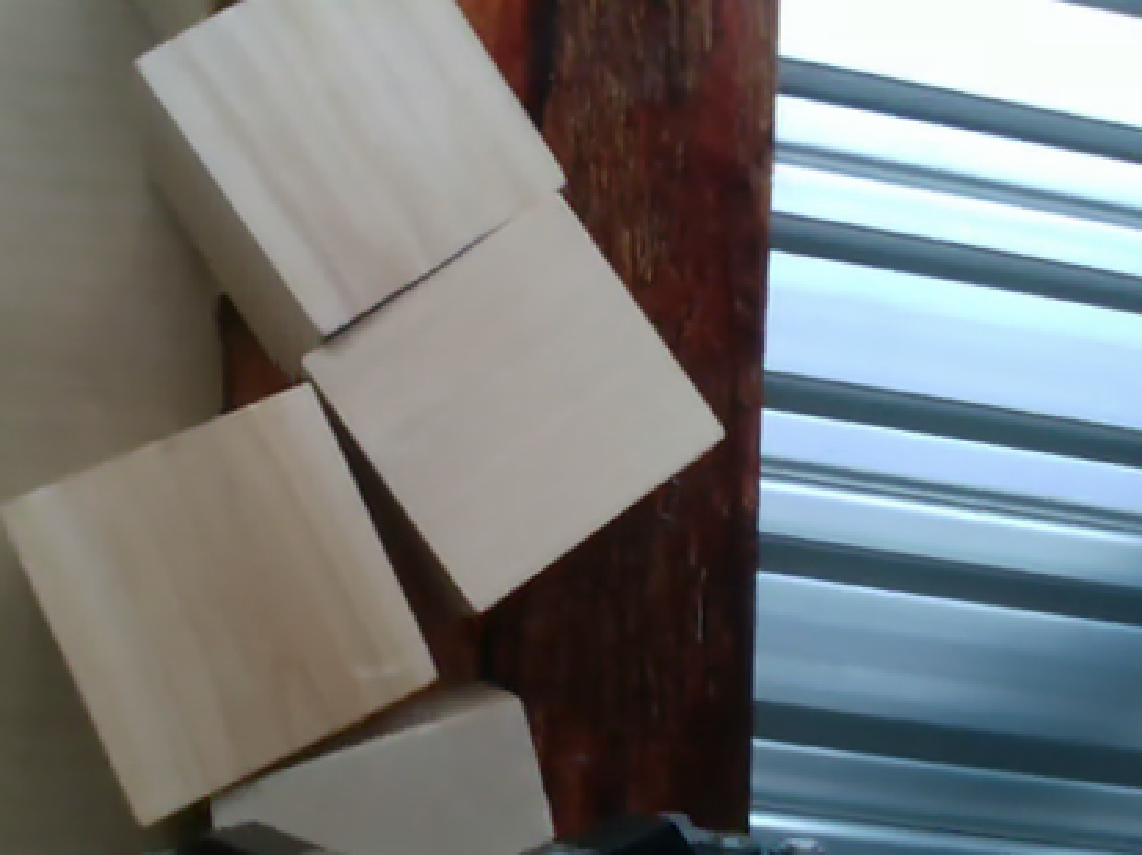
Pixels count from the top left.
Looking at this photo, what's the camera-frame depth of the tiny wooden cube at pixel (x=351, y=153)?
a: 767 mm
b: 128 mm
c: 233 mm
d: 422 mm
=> c
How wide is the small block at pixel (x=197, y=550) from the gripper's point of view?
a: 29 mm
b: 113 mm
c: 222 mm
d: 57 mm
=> d
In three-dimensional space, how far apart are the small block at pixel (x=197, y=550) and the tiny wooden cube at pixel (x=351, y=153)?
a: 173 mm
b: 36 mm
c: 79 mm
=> c
